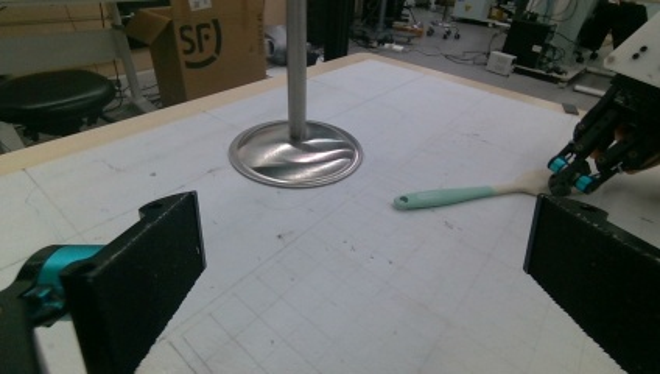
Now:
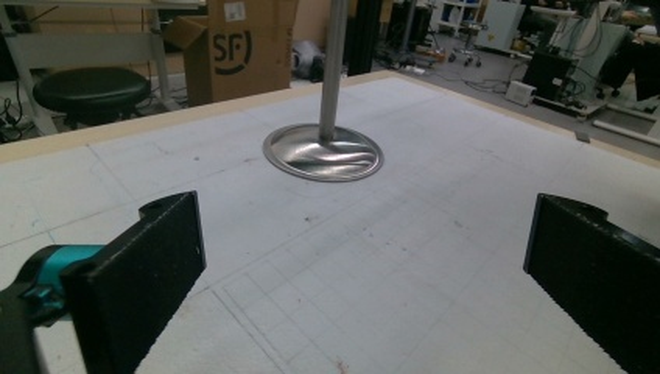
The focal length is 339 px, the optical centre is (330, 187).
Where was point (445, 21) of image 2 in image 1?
out of view
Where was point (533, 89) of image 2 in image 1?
[513, 58]
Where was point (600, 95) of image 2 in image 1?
[579, 59]
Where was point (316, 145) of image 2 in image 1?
[287, 146]
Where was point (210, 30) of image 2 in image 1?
[175, 21]
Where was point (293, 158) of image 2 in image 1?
[262, 163]
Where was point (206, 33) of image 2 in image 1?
[171, 25]
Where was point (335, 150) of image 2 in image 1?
[308, 149]
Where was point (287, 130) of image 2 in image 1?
[255, 130]
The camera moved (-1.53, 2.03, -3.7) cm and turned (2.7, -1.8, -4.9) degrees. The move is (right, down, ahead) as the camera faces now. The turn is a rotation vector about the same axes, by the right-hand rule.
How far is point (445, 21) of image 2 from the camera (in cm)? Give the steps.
Same point in image 1: out of view, so can't triangulate
Depth ~ 429.8 cm
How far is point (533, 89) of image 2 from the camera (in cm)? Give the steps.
Same point in image 1: (513, 58)
Lens distortion: small
With the camera's turn undone = (513, 58) rotated by (-2.7, 1.8, 4.9) degrees = (534, 90)
Parallax in x = 534 - 533 = 1 px, too small to triangulate
Depth ~ 294.3 cm
